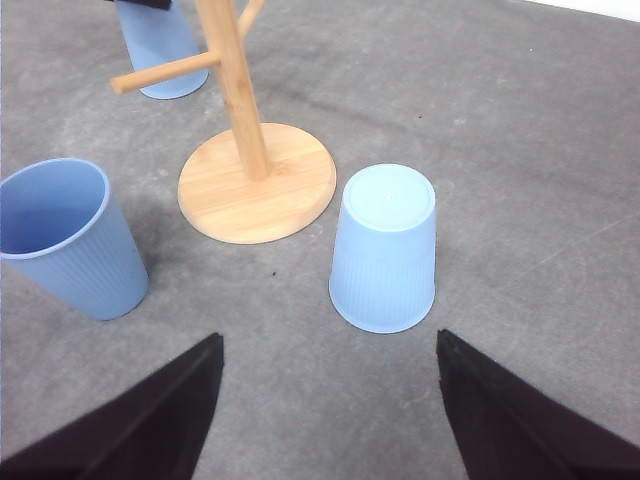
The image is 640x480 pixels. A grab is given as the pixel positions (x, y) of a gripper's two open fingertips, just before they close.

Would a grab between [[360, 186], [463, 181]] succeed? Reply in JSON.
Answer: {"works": false, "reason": "slips"}

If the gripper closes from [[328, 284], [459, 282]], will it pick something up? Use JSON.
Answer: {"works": false, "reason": "slips"}

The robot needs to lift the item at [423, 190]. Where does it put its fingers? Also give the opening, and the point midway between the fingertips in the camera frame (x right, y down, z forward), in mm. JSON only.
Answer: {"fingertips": [[322, 231], [450, 242]], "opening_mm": 84, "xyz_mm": [37, -1, 298]}

